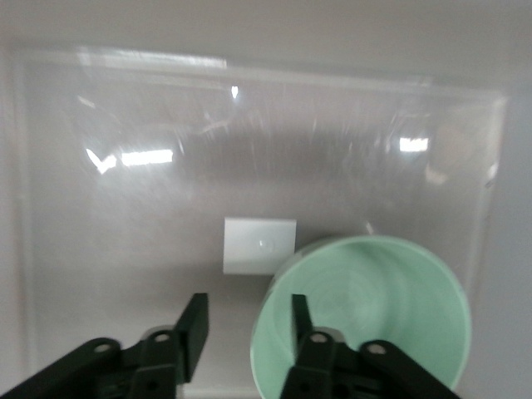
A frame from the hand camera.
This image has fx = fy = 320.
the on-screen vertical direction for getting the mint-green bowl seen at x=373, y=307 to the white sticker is up
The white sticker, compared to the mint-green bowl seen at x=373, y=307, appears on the left side in the image.
